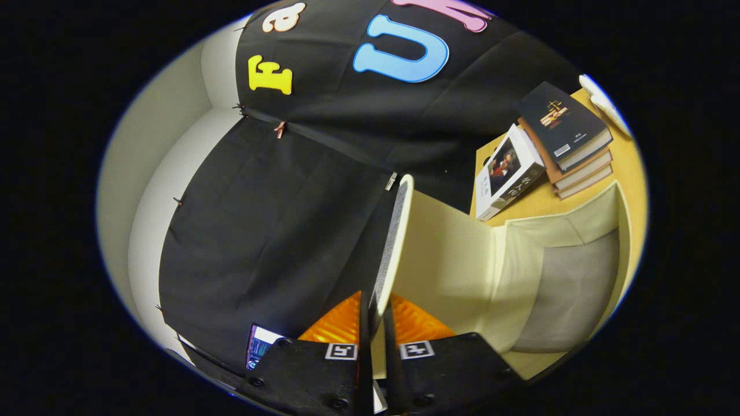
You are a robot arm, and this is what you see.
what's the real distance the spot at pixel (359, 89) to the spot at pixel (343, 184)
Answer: roughly 55.6 cm
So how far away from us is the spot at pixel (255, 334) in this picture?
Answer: roughly 59.8 cm
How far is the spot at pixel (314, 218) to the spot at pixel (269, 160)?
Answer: roughly 50.2 cm
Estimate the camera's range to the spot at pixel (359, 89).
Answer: roughly 62.8 cm
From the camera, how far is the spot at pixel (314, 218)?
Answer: roughly 89.7 cm
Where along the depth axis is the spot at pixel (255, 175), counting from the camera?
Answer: roughly 89.9 cm
